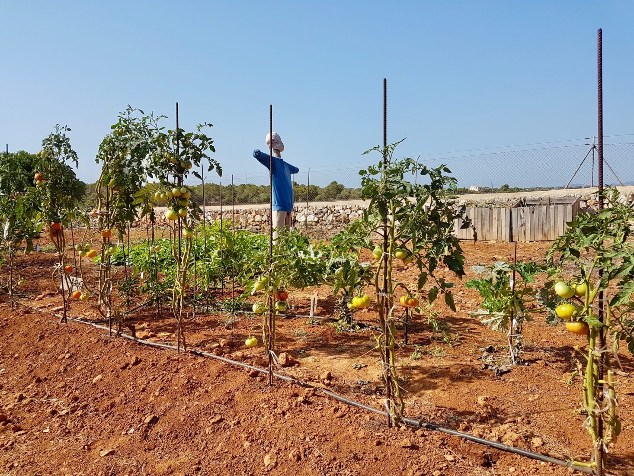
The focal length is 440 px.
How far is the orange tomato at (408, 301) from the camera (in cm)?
241.2
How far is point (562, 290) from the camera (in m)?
1.65
